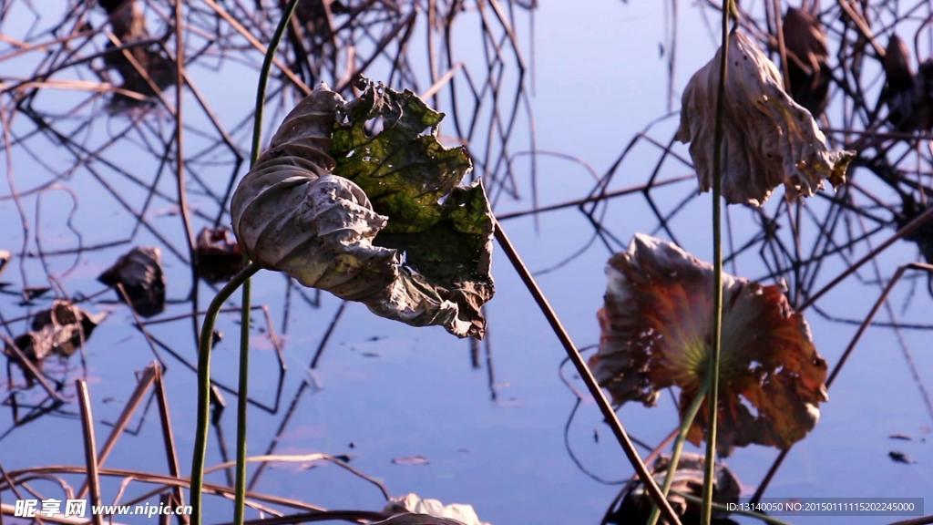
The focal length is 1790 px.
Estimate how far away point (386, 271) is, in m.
1.37
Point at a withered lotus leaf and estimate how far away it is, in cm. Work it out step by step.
Pixel: (373, 211)
Edge pixels: (271, 141), (492, 294)
Span in pixels = sqrt((492 - 271)^2 + (294 - 141)^2) = 269 px
Physical span: about 22.3 cm
Depth = focal length * physical span / span in pixels = 1790 * 22.3 / 269 = 148.4 cm
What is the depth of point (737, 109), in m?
1.79
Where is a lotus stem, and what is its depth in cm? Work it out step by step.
Pixel: (206, 387)
Edge pixels: (191, 522), (247, 264)
Span in pixels = sqrt((247 - 191)^2 + (522 - 264)^2) = 264 px
Physical span: about 21.7 cm
Depth = focal length * physical span / span in pixels = 1790 * 21.7 / 264 = 147.1 cm
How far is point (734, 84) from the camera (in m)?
1.77
